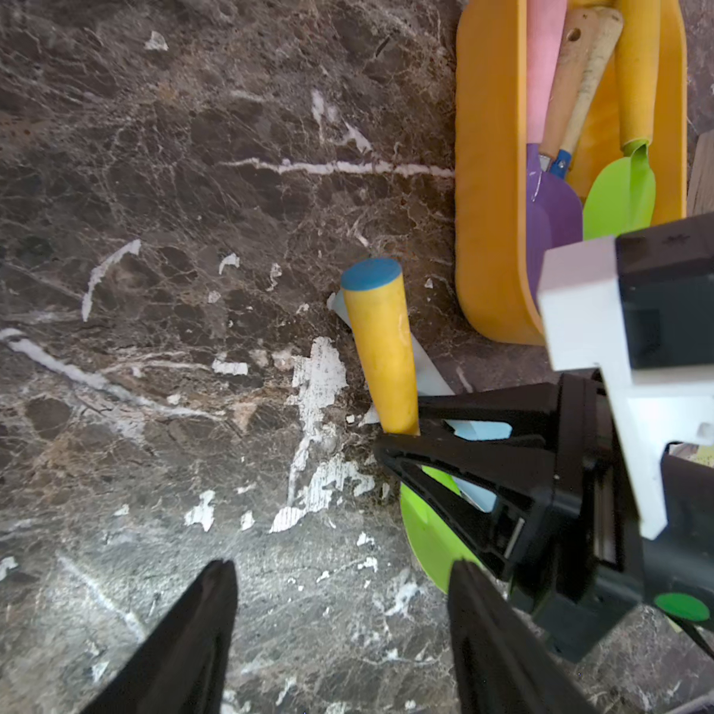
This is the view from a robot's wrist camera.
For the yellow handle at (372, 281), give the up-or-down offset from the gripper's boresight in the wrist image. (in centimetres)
up by 3.6
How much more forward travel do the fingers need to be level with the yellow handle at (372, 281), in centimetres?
10.9
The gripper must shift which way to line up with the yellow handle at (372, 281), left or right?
right
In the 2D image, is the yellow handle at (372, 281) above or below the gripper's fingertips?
above
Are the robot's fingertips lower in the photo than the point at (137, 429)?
yes
